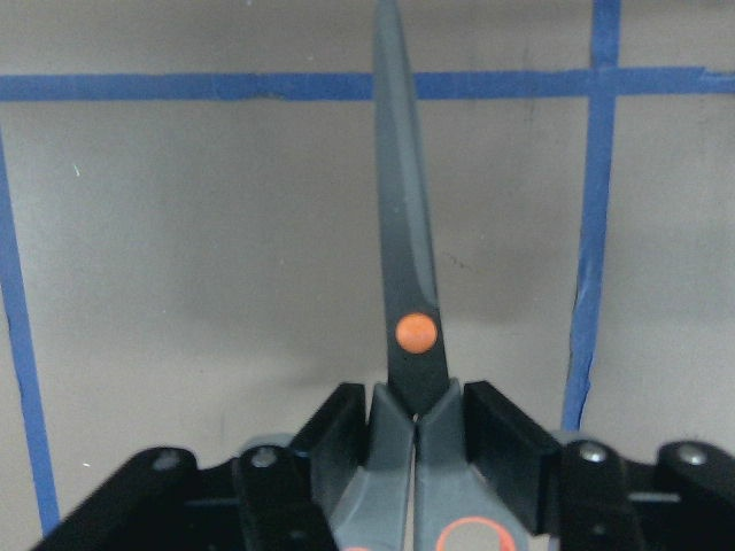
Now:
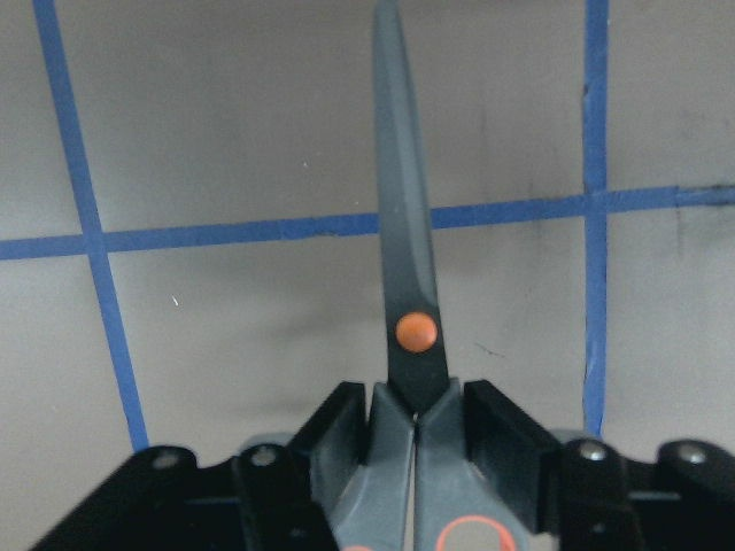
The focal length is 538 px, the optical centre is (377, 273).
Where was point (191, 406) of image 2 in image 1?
[90, 311]
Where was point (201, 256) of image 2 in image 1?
[113, 115]
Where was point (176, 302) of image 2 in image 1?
[78, 173]
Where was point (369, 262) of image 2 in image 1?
[321, 137]
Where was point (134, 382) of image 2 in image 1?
[21, 275]
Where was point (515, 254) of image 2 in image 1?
[501, 139]
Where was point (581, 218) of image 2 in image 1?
[585, 99]
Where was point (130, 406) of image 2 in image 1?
[14, 306]
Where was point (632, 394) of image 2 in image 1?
[630, 330]
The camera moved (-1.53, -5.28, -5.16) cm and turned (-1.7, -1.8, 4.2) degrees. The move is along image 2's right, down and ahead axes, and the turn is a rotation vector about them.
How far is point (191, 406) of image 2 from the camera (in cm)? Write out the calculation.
In image 1: (90, 311)
Lens distortion: small
With the camera's turn undone = (90, 311) rotated by (1.7, 1.8, -4.2) degrees = (115, 314)
Disparity in y = 314 - 406 = -92 px
Pixels from centre = 314 - 273 = 41 px
Depth = (focal length * move down - pixels from centre * move ahead) / disparity = (538 * (-5.28) - 41 * (-5.16)) / (-92) = (-2840.64 - (-211.56)) / (-92) = -2629.08 / (-92) = 28.6 cm
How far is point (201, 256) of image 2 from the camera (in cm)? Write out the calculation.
In image 1: (113, 115)
Lens distortion: small
With the camera's turn undone = (113, 115) rotated by (1.7, 1.8, -4.2) degrees = (120, 119)
Disparity in y = 119 - 256 = -137 px
Pixels from centre = 119 - 273 = -154 px
Depth = (focal length * move down - pixels from centre * move ahead) / disparity = (538 * (-5.28) - (-154) * (-5.16)) / (-137) = (-2840.64 - 794.64) / (-137) = -3635.28 / (-137) = 26.5 cm
